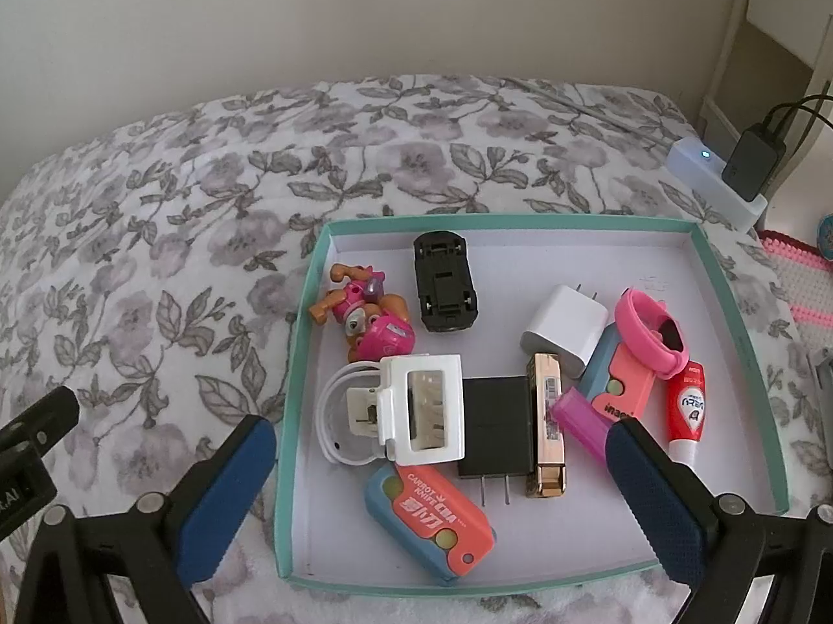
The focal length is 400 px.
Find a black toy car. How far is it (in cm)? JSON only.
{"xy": [444, 280], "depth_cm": 24.8}
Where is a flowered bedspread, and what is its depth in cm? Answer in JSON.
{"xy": [126, 300], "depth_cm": 28.6}
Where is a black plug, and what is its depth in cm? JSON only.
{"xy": [492, 429], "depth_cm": 19.4}
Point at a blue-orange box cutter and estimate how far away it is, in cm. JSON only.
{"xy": [431, 520], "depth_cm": 17.5}
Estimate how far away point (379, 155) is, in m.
0.359
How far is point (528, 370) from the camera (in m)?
0.232
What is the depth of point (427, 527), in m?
0.174
